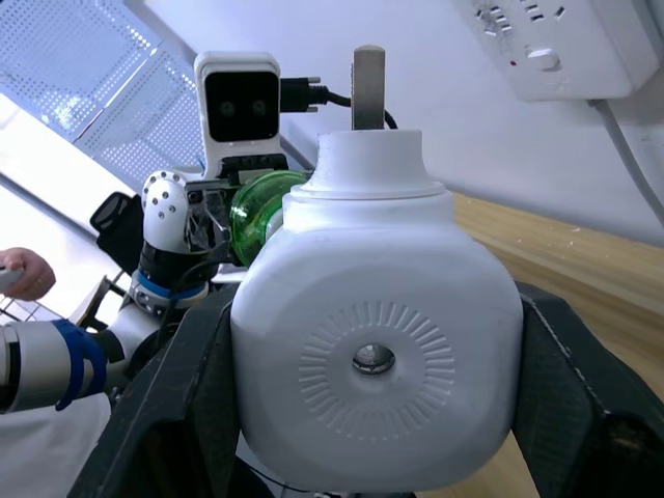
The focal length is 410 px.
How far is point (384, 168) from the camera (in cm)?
7.9
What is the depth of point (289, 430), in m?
0.080
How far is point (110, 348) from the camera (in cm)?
35.0
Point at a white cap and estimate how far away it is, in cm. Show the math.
Location: (367, 163)
Edges: (368, 130), (368, 198)
Size in the image = 198 - 130 = 68 px
Physical size ≈ 1.3 cm
Distance = focal length × physical size / size in the image = 410 × 1.3 / 68 = 7.8 cm
